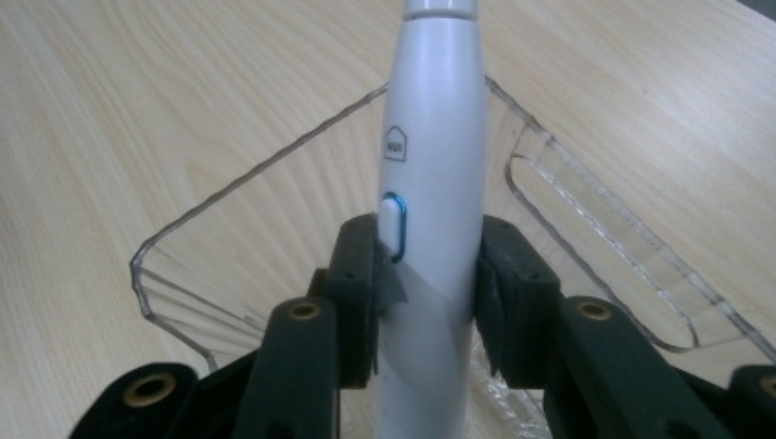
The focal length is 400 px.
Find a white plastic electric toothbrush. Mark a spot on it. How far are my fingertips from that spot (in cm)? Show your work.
Where the fingertips would meet: pixel (418, 242), depth ~ 11.2 cm
White plastic electric toothbrush: pixel (432, 169), depth ~ 8.2 cm
Forward = object depth - fingertip depth = 8.2 - 11.2 = -3.0 cm
Right of the fingertips ~ 0.1 cm
Down from the fingertips ~ -1.7 cm
Distance = sqrt(forward**2 + right**2 + down**2) = sqrt((-3.0)**2 + 0.1**2 + (-1.7)**2) = 3.4 cm
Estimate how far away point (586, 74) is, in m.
0.243
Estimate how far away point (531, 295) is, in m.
0.072
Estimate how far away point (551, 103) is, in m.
0.235
